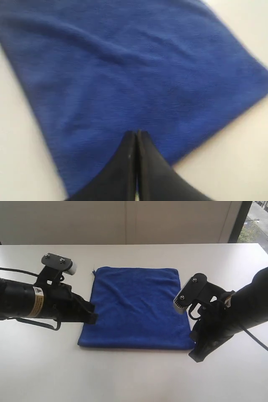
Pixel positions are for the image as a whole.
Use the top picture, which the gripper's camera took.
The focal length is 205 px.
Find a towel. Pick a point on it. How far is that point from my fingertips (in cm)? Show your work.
Where the fingertips would meet: pixel (136, 146), depth ≈ 12.0 cm
Towel: pixel (126, 63), depth ≈ 25.7 cm
Ahead = object depth - fingertip depth = 25.7 - 12.0 = 13.7 cm
Right of the fingertips ≈ -1.0 cm
Down from the fingertips ≈ -6.7 cm
Total distance = √(ahead² + right² + down²) = √(13.7² + (-1.0)² + (-6.7)²) = 15.3 cm
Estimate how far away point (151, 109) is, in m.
0.244
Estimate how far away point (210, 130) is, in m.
0.248
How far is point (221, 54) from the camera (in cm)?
29.3
